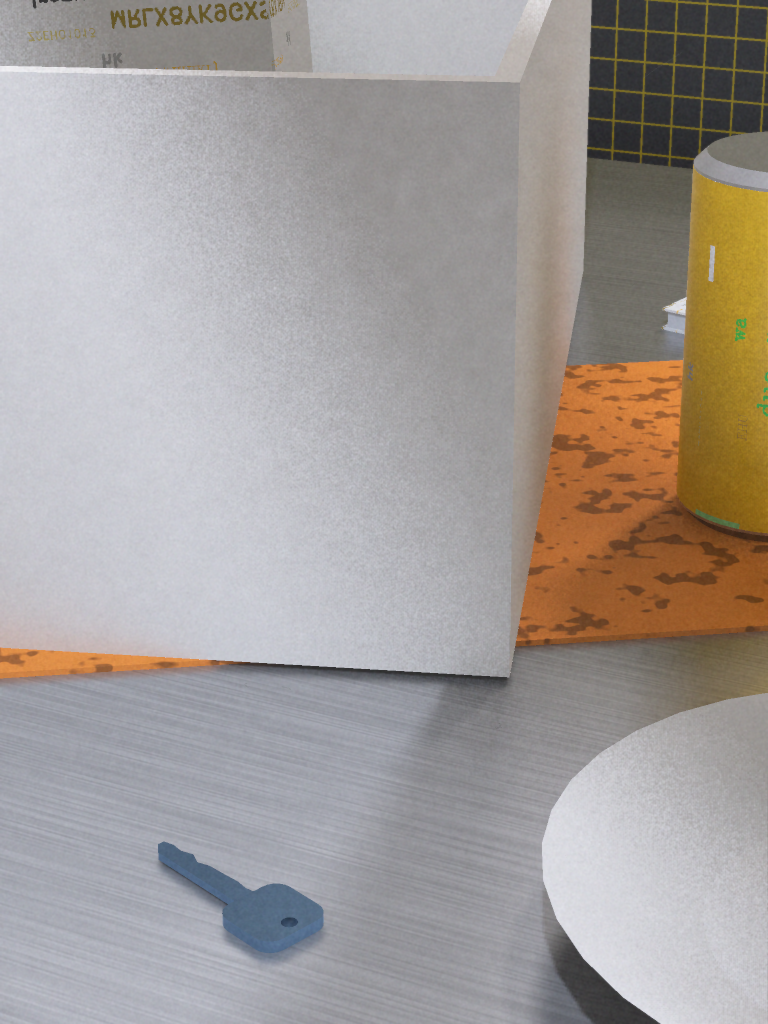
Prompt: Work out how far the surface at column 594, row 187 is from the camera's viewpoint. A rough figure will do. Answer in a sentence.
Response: I'd estimate 110 cm.

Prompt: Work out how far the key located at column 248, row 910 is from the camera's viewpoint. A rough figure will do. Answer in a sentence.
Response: I'd estimate 49 cm.

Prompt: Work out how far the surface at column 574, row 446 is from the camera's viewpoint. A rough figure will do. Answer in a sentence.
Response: I'd estimate 76 cm.

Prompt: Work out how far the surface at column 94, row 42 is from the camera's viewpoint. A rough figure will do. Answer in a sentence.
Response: I'd estimate 65 cm.

